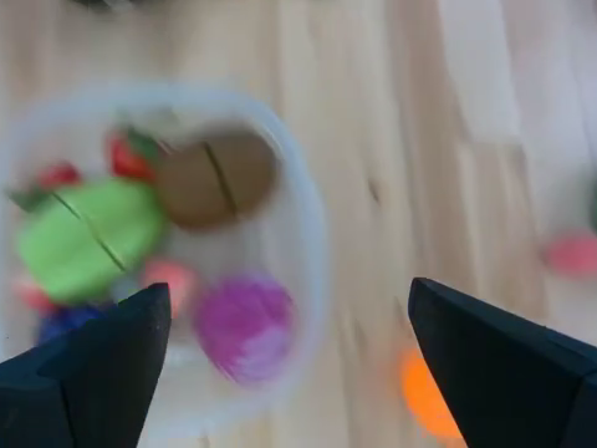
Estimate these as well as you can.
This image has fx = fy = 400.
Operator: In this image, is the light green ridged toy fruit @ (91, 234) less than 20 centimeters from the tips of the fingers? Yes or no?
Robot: Yes
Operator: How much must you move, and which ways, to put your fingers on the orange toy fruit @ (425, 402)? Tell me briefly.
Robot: Approximately 7.6 centimeters right, 9.4 centimeters down and 6.1 centimeters forward.
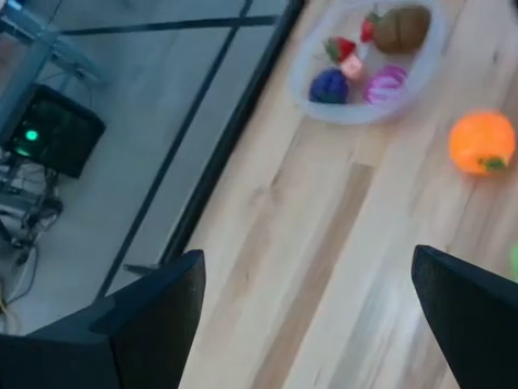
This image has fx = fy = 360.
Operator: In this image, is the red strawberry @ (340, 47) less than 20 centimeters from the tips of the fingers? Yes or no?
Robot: No
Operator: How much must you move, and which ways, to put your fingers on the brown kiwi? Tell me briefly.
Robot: Approximately 12.7 centimeters right, 10.1 centimeters up and 33.3 centimeters forward.
